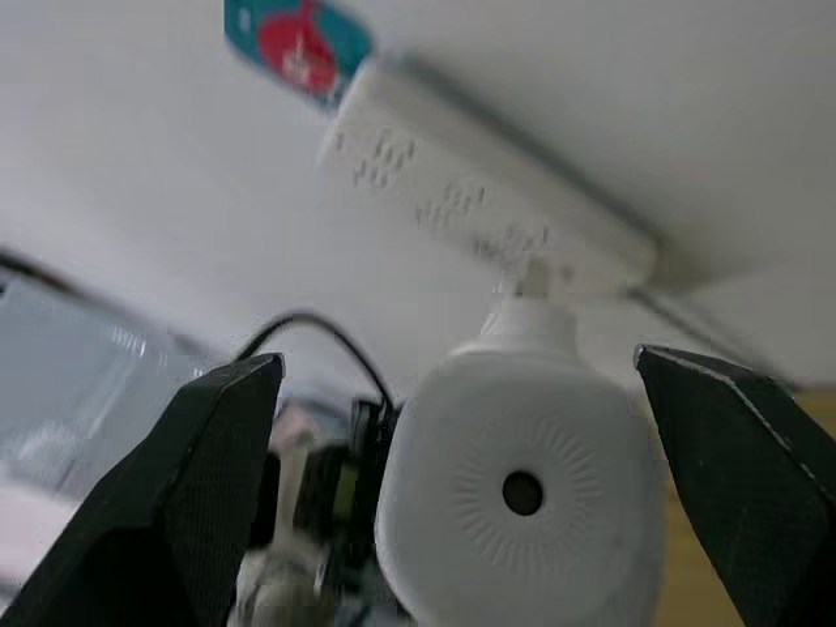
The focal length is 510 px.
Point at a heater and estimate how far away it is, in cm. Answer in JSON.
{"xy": [523, 490], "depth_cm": 8.7}
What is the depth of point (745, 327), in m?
0.310
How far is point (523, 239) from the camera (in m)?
0.284
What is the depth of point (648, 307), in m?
0.332
